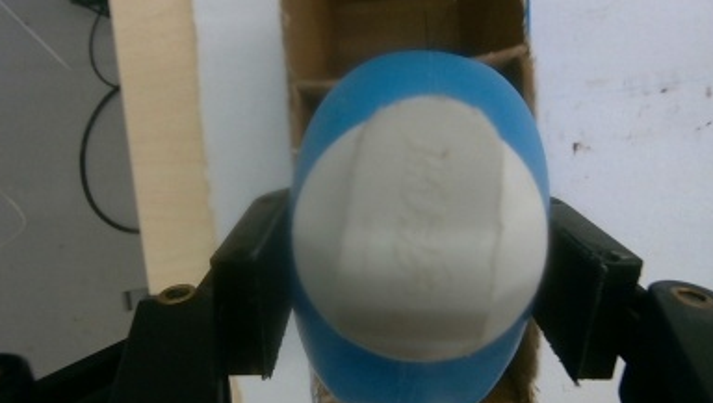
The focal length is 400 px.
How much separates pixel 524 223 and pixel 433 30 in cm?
28.0

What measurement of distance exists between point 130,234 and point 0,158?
422mm

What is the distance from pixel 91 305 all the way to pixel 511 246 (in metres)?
1.31

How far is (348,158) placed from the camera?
0.239ft

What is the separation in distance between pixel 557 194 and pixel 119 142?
1084 millimetres

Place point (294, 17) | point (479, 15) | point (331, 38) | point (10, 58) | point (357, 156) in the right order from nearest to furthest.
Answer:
point (357, 156) < point (294, 17) < point (479, 15) < point (331, 38) < point (10, 58)

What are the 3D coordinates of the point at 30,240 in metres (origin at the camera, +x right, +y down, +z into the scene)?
(-0.895, 0.107, 1.114)

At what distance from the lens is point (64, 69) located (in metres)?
1.06

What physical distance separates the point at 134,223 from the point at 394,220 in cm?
116.5

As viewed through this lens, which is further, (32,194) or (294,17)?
(32,194)

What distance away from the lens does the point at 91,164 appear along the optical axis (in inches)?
42.24

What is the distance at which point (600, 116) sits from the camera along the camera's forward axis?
30.6 cm

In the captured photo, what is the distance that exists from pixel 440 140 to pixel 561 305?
1.77 inches

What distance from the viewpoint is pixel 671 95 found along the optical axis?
0.30 m

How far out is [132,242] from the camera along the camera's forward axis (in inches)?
42.38

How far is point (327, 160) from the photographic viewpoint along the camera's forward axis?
0.07 m

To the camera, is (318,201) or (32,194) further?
(32,194)

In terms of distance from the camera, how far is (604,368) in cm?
7.7

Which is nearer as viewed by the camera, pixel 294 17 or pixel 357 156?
pixel 357 156

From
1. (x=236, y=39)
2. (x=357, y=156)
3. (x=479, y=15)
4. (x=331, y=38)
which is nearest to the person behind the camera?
(x=357, y=156)

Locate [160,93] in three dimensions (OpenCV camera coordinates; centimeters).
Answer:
(-17.6, -9.7, 36.5)

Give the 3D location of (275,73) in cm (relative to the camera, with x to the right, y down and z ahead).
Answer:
(-6.7, -10.7, 33.8)

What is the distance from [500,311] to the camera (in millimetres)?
73
